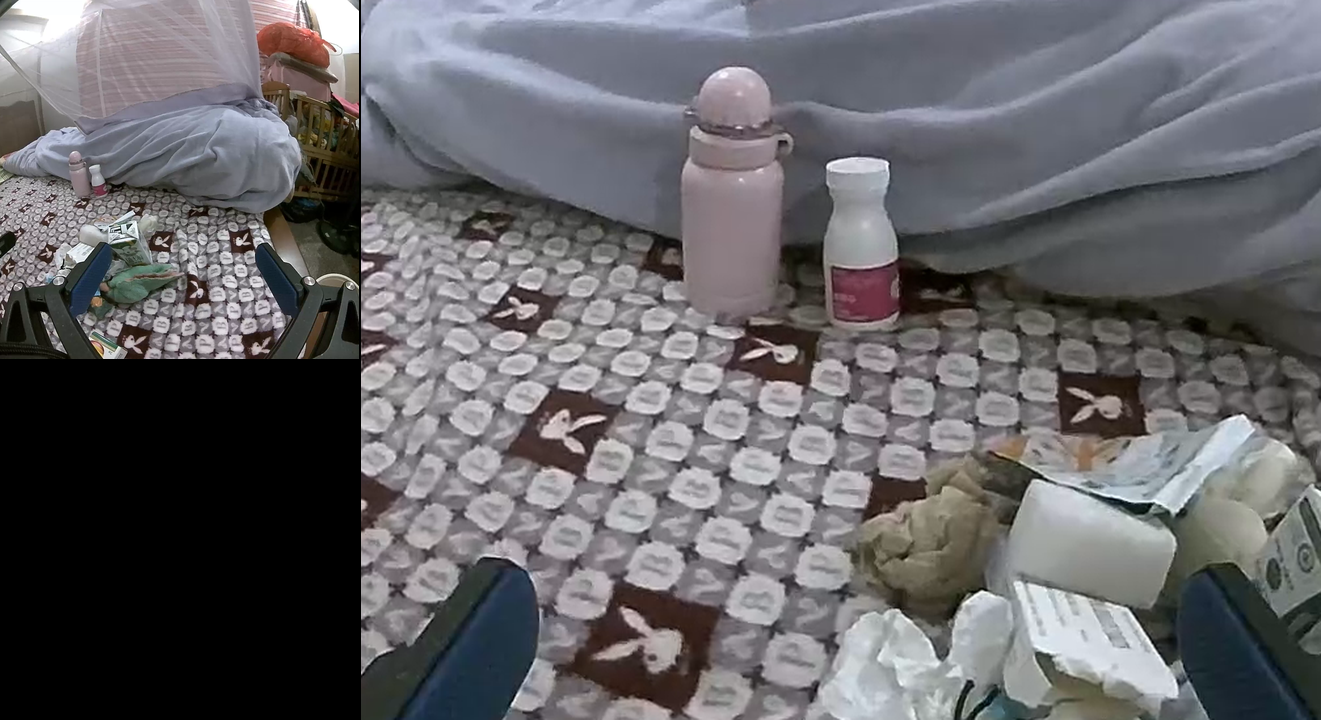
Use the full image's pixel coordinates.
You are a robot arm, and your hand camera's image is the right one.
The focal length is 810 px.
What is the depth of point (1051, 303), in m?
0.550
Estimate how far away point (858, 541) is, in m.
0.382
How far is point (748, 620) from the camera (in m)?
0.337
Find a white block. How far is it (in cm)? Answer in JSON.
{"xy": [1087, 551], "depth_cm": 27.9}
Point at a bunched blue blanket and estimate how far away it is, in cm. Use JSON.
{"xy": [1132, 158], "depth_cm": 43.5}
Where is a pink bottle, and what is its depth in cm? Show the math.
Pixel: (729, 197)
Edges: (680, 191), (782, 200)
Apparent size = sqrt((782 - 680)^2 + (200 - 191)^2) = 102 px
True size ≈ 6.8 cm
Depth = focal length * true size / apparent size = 810 * 6.8 / 102 = 54.0 cm
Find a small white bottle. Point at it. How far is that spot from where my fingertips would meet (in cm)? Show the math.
Where the fingertips would meet: pixel (854, 566), depth ≈ 13.1 cm
Small white bottle: pixel (860, 243), depth ≈ 51.2 cm
Ahead = object depth - fingertip depth = 51.2 - 13.1 = 38.1 cm
Right of the fingertips ≈ 0.3 cm
Down from the fingertips ≈ -10.6 cm
Distance = sqrt(ahead^2 + right^2 + down^2) = sqrt(38.1^2 + 0.3^2 + (-10.6)^2) = 39.5 cm
